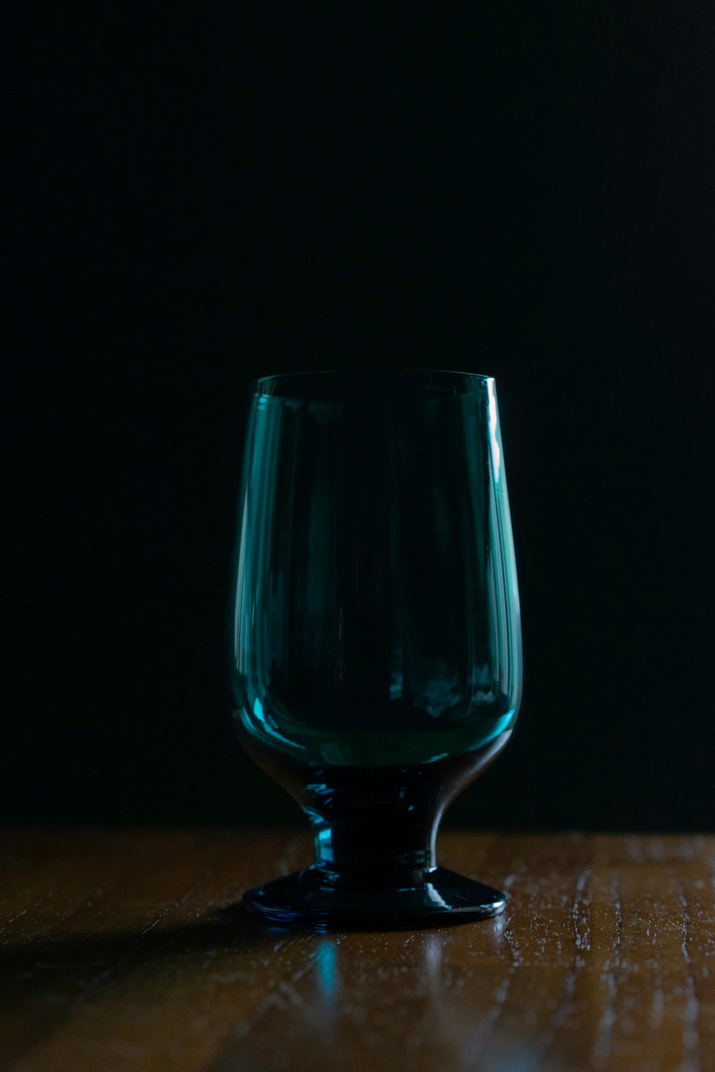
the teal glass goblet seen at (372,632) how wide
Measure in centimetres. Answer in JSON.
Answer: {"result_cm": 7.0}
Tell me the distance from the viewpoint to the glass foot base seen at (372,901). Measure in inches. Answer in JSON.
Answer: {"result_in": 17.3}
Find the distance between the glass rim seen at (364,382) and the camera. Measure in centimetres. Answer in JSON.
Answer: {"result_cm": 43.9}
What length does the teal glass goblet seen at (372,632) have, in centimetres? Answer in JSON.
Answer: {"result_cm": 13.3}
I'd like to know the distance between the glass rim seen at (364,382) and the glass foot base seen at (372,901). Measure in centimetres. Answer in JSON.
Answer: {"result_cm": 12.7}
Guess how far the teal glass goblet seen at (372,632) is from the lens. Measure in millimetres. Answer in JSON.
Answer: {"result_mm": 430}
